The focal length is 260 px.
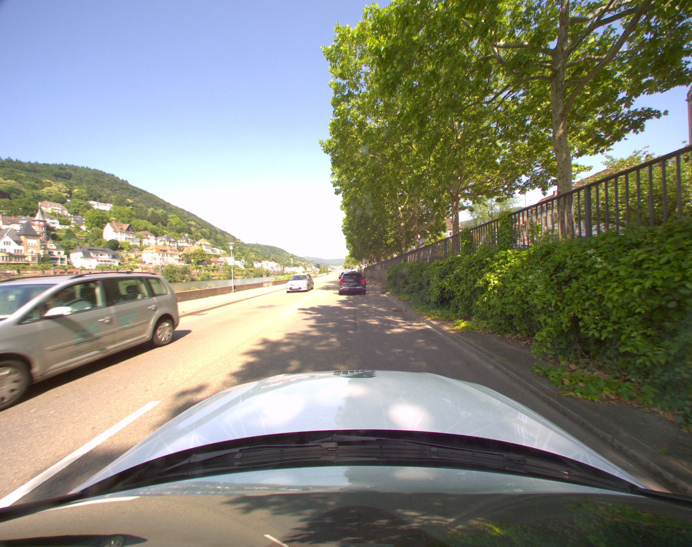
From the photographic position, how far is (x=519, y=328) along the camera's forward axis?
4.82 m

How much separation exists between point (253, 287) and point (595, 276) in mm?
25862

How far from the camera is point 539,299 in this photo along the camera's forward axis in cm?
378

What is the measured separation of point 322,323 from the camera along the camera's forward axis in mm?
7764

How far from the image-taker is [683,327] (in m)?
2.38

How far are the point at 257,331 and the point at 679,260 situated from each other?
7134 millimetres

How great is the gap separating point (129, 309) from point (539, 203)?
7965 millimetres

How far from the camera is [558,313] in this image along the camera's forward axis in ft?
11.7

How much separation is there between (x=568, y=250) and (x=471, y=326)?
2671mm

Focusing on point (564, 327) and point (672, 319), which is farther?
point (564, 327)

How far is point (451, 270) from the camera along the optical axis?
7.68m

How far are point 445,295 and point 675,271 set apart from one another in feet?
18.2

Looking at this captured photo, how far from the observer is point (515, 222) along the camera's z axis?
5.76 meters

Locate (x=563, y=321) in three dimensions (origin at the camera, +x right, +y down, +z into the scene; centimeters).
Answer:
(285, 65, 346)

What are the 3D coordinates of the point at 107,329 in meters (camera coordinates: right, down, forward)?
(-4.09, 0.96, 4.36)

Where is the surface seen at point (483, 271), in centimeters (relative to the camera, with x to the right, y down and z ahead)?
(311, -1, 608)

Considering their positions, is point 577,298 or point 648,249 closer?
point 648,249

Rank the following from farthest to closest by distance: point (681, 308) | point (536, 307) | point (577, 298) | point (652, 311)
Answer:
point (536, 307), point (577, 298), point (652, 311), point (681, 308)

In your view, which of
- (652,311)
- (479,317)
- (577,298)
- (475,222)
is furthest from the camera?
(475,222)

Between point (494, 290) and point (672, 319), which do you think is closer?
point (672, 319)

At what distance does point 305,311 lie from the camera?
9.91 meters

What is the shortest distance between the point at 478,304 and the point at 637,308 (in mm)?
3135

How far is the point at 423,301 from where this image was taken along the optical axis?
9.70m
